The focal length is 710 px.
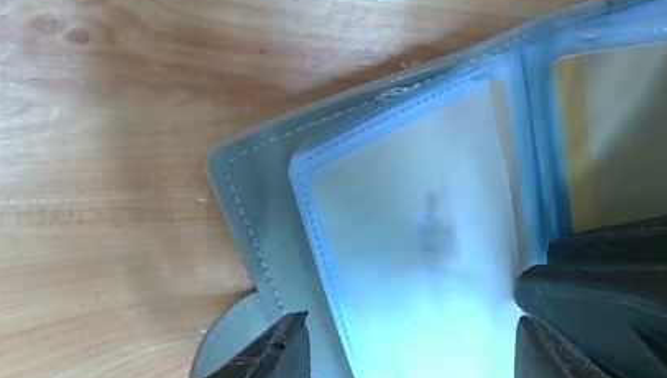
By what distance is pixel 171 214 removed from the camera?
16.4cm

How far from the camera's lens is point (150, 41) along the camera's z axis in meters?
0.150

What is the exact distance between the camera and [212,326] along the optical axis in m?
0.174

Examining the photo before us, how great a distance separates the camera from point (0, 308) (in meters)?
0.162

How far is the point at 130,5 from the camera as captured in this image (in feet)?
0.480

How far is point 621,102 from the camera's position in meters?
0.164

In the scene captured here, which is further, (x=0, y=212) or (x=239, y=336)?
(x=239, y=336)

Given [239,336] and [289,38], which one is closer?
[289,38]

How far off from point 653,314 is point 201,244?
10.1cm

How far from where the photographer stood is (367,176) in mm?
153

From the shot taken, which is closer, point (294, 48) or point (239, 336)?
point (294, 48)

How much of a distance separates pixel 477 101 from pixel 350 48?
0.030 metres

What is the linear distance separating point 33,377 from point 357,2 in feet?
0.370

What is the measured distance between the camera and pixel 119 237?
0.163 metres

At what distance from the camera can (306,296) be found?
0.175 metres

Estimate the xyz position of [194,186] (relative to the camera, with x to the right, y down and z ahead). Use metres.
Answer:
(-0.030, 0.000, 0.163)

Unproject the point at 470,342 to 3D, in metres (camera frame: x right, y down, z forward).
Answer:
(0.036, 0.040, 0.180)

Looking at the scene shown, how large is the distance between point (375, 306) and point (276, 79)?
55mm

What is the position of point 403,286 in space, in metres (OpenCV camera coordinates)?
(0.017, 0.023, 0.165)

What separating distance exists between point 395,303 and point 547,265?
0.132ft

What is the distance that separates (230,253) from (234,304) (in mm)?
13
